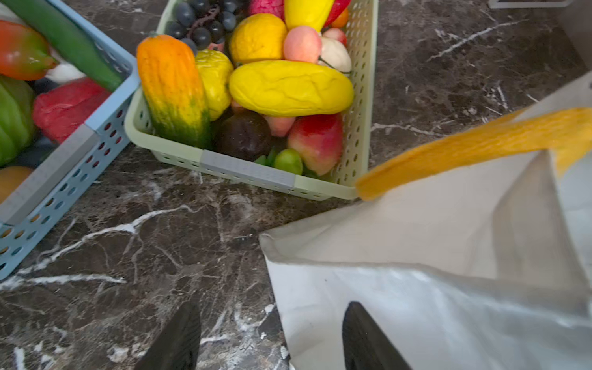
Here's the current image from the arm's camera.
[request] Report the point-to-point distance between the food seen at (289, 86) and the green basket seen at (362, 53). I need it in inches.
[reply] about 4.7 inches
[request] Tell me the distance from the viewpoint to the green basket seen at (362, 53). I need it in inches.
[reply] about 12.0 inches
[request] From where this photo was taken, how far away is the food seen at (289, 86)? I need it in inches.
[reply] about 9.3 inches
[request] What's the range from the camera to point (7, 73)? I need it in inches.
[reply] about 7.0 inches
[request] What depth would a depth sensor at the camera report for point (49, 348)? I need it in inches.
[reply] about 8.4 inches
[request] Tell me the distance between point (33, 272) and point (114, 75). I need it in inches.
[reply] about 7.1 inches
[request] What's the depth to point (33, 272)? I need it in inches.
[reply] about 8.7 inches
